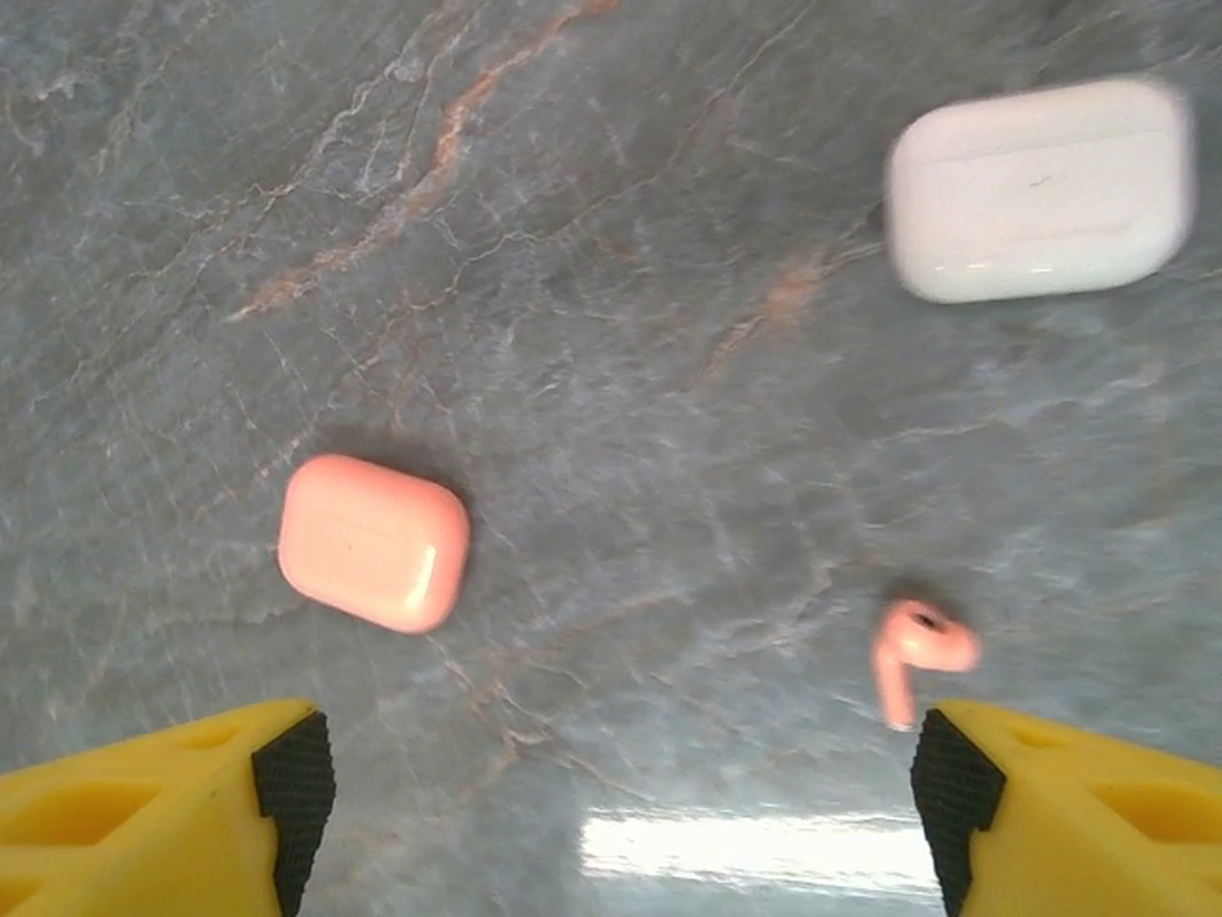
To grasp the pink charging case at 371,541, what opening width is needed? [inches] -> roughly 2.3 inches
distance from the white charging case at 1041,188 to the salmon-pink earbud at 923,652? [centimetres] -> Best guess: 10.8 centimetres.
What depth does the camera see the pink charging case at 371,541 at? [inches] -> 8.4 inches, roughly.
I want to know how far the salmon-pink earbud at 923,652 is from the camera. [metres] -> It's roughly 0.177 metres from the lens.
